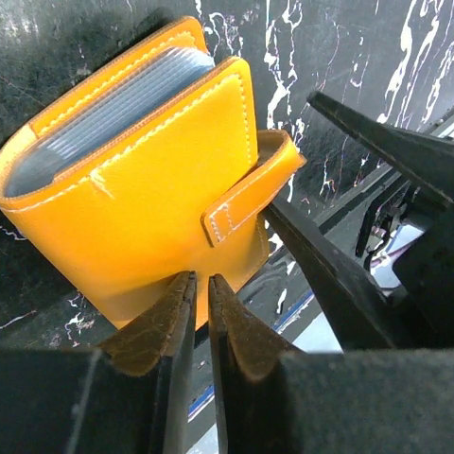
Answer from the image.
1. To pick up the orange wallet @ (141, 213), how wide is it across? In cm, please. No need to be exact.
7
